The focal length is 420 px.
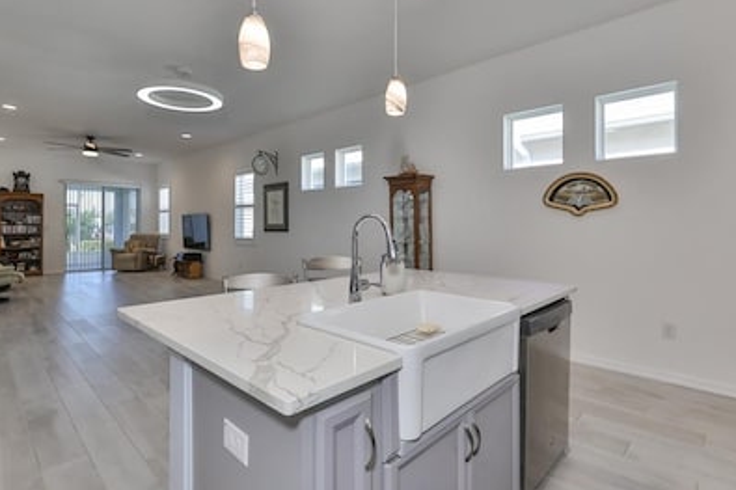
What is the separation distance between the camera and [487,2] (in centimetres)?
296

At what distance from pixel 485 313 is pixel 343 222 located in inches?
159

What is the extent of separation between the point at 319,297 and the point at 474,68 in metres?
3.24

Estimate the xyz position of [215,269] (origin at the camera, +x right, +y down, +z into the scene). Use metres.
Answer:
(-3.06, 0.44, 8.36)

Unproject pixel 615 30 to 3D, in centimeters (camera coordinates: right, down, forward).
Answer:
(195, -170, 326)

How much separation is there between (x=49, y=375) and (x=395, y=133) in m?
4.02

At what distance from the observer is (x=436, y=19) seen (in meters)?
3.19

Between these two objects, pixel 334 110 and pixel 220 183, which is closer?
pixel 334 110

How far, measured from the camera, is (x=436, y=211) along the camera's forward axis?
4591 mm

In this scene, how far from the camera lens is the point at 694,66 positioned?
296 centimetres

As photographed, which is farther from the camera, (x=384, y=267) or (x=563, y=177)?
(x=563, y=177)

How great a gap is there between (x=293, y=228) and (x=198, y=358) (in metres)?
5.52

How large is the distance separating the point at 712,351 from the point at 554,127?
6.68 feet

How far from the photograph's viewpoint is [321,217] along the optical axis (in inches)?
239

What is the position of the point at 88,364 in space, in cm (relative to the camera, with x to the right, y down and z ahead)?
(-235, 98, 353)

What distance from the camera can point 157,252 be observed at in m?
9.93

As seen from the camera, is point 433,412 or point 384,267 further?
point 384,267

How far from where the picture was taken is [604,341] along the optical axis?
351cm

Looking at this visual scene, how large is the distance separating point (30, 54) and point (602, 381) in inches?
224

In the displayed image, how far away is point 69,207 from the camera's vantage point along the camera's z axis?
9.52 meters

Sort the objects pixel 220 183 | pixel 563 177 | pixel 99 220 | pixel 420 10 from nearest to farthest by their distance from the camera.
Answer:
pixel 420 10 → pixel 563 177 → pixel 220 183 → pixel 99 220

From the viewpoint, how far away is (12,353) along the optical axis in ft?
12.4

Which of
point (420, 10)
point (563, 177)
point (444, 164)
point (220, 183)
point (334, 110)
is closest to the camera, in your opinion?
point (420, 10)
